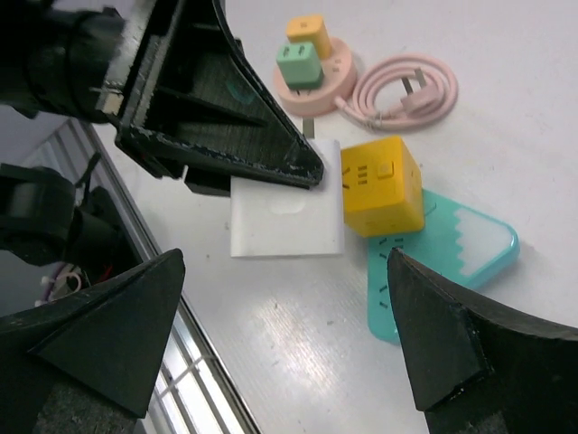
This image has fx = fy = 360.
Q1. After turning the image a quarter turn clockwise, would the plug at (428, 94) sit above or below the white adapter block at (277, 221)?
A1. below

Q2. A person faces the camera. To push the yellow cube at (382, 175) toward the white adapter block at (277, 221), which way should they slide it, their right or left?
A2. right

Q3. If the two objects were slid sideways until they lined up along the camera's line of sight, which would block the other from view, the yellow cube at (382, 175) or the white adapter block at (277, 221)?
A3. the white adapter block

Q4. Rotating the picture 90 degrees counterclockwise, which would sit farther left, the plug at (428, 94) or the white adapter block at (277, 221)?
A4. the plug

Q5. Suppose the image is mirrored across its horizontal midline. Is the plug at (428, 94) then left or right of centre?
A5. right

